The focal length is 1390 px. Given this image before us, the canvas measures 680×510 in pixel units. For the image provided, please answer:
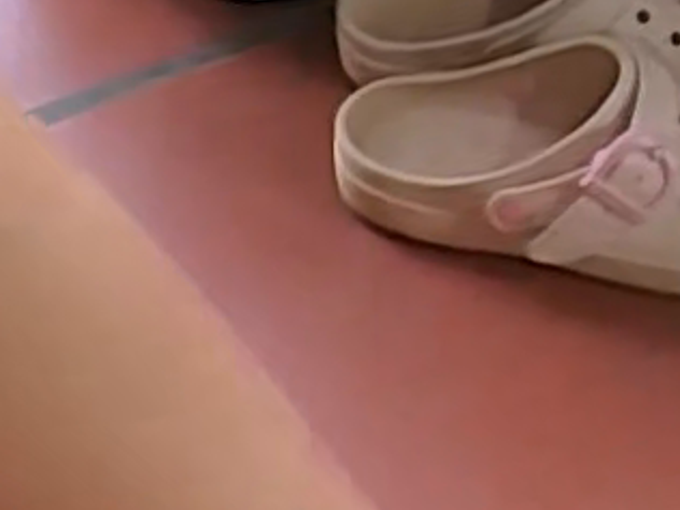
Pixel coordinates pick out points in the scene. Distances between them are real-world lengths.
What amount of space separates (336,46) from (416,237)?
0.138 m

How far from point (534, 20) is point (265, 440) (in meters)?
0.502

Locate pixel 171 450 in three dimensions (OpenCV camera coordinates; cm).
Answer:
(-2.8, 3.2, 22.7)

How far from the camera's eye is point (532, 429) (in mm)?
638

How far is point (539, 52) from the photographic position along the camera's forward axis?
69.8 cm

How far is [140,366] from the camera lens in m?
0.225

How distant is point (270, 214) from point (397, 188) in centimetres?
8.1

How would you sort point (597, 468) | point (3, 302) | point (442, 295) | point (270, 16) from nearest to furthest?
point (3, 302)
point (597, 468)
point (442, 295)
point (270, 16)

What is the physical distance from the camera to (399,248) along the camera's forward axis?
2.265 ft

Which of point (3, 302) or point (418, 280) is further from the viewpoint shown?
point (418, 280)

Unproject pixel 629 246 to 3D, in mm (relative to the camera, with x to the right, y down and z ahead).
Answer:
(133, -4, 651)

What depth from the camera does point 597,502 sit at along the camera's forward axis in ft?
2.008

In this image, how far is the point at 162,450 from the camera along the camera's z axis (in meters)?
0.227

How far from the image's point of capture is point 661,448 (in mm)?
623

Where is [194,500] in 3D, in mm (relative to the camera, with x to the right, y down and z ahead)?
(-24, 41, 229)

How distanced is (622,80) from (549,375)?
139 mm

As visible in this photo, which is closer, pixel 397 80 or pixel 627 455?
pixel 627 455

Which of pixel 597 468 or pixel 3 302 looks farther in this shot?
pixel 597 468

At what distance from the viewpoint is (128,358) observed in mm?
224

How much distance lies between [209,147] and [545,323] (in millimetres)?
202

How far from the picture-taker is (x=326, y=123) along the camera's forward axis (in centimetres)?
71.9

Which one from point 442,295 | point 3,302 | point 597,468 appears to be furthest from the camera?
point 442,295

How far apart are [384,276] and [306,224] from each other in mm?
49
